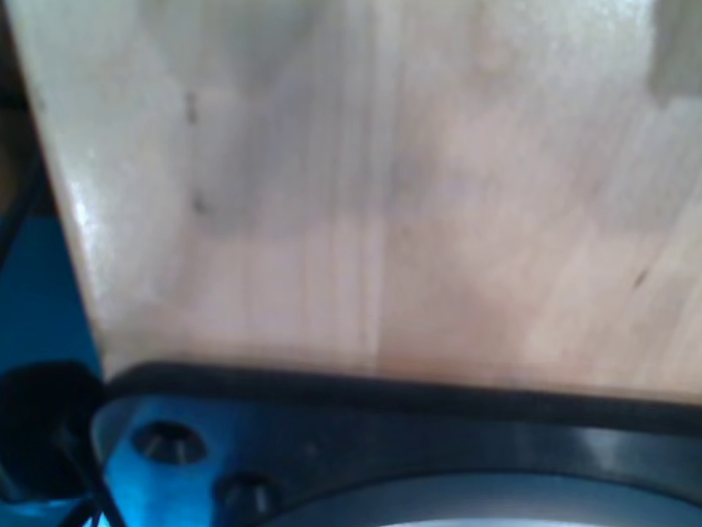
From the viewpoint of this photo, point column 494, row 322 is 12.4 cm away.
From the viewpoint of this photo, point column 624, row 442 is 13.2 cm away.
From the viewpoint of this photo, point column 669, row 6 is 9.1 cm away.
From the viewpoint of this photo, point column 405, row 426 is 13.2 cm away.
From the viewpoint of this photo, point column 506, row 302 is 12.1 cm away.
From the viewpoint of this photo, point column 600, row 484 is 13.3 cm away.
